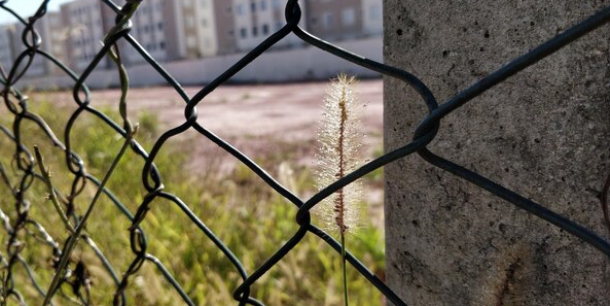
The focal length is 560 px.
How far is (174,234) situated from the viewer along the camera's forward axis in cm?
264

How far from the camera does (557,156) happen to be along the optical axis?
1.81ft

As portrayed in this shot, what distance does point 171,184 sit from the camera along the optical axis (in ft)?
11.5

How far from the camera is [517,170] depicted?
0.58m

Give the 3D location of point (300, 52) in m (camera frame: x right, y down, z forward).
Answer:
(-0.24, -5.94, 33.22)

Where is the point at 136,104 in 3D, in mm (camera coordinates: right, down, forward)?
(-4264, -1222, 14209)

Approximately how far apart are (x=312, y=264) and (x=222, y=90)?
21.3 metres

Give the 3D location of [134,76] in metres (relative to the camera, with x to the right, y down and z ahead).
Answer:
(-11.39, -5.08, 37.50)

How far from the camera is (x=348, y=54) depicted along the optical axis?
55 cm

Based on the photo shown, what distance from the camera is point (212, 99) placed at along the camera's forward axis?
651 inches

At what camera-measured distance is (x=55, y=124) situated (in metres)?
5.20

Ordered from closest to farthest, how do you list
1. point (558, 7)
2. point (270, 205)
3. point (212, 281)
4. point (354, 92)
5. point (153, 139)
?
point (558, 7)
point (354, 92)
point (212, 281)
point (270, 205)
point (153, 139)

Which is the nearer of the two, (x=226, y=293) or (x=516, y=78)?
(x=516, y=78)

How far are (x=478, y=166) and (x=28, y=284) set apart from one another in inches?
82.8

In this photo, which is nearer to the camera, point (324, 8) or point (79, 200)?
point (79, 200)

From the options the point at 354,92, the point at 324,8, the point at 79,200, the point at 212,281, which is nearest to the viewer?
the point at 354,92

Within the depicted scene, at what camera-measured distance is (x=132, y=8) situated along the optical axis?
807 millimetres

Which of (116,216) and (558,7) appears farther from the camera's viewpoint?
(116,216)

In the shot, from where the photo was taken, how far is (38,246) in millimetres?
2603

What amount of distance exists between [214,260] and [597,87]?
7.23 ft

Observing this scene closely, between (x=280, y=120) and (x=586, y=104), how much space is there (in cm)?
999

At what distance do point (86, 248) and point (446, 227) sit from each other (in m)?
2.04

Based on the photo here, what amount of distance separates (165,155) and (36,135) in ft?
3.63
